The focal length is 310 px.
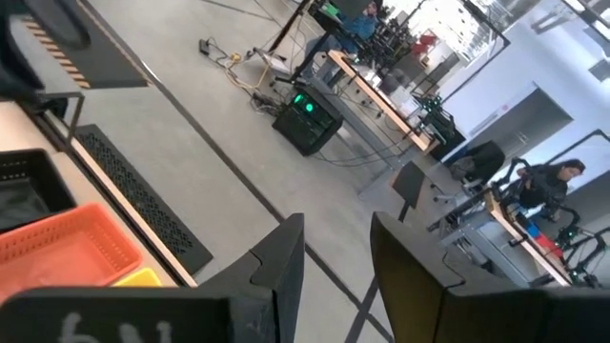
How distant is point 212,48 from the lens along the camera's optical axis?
10.686ft

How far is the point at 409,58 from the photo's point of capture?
3333 mm

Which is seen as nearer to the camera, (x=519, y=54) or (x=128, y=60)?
(x=128, y=60)

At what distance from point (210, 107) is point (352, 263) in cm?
172.2

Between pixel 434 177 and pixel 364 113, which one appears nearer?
pixel 364 113

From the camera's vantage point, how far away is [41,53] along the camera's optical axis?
1.785m

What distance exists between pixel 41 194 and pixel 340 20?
129.73 inches

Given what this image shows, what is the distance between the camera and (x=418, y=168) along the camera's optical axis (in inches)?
200.39

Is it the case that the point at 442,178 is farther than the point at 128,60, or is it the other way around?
the point at 442,178

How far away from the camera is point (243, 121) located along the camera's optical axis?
273.7cm

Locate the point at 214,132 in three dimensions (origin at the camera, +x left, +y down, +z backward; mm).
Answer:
(732, -309, -2368)

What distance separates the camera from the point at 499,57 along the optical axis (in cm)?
354.9

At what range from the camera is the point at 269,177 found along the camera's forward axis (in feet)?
8.013

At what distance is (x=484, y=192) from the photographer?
331.8 centimetres

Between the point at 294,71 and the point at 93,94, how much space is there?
2.346 metres

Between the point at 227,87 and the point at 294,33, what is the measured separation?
1.633 m

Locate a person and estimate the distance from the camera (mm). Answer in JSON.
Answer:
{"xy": [559, 176], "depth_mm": 3075}

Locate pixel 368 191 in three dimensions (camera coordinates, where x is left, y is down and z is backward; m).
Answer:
(-0.622, 0.203, -3.250)
